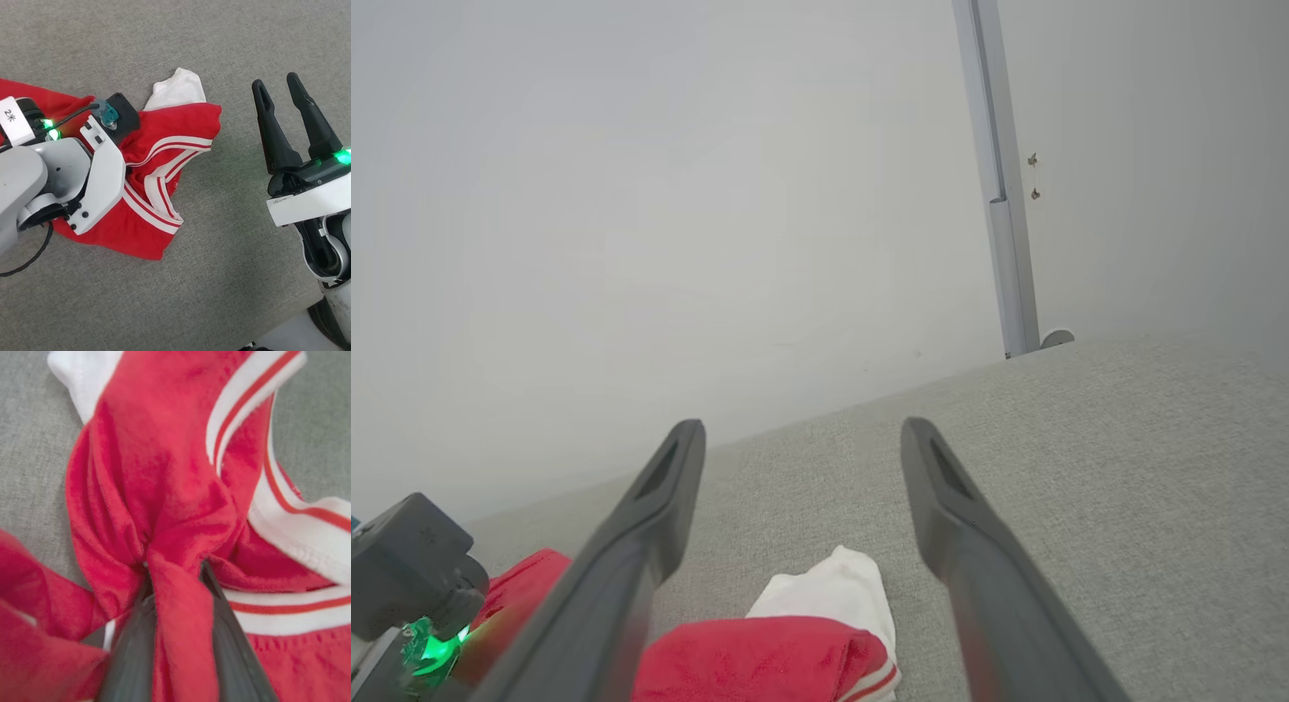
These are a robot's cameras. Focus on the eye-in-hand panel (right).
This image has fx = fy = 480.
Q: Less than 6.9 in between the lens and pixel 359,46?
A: no
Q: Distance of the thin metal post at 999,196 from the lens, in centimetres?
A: approximately 60.7 cm
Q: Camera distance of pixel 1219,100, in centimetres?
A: approximately 58.9 cm
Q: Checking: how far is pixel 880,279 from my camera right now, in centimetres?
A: approximately 55.7 cm
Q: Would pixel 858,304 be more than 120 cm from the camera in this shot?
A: no
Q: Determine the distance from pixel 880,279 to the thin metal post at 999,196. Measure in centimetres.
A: approximately 19.3 cm
